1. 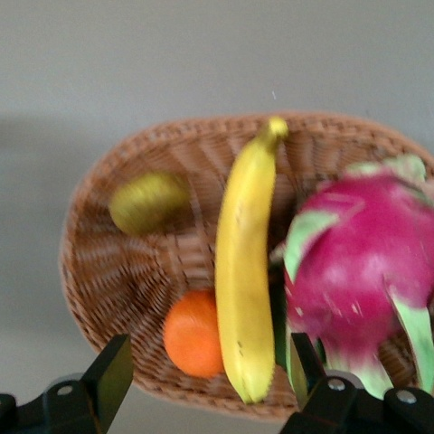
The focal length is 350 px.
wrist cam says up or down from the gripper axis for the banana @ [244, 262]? up
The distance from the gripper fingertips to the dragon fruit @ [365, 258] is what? around 10.2 cm
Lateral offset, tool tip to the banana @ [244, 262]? 2.0 cm right
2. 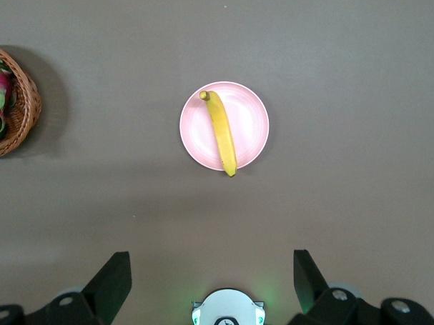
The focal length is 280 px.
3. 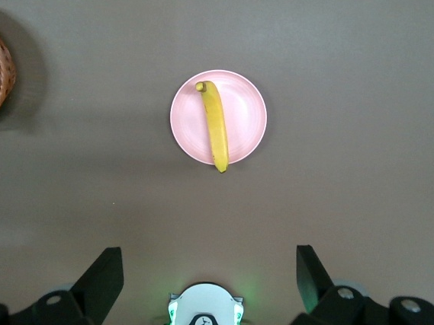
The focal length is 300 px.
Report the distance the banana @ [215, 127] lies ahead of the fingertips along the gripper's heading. around 42.7 cm
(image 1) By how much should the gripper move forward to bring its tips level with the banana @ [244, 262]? around 10.4 cm
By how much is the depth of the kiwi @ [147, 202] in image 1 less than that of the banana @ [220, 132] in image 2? 29.8 cm
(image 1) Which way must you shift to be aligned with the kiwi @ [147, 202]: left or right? left
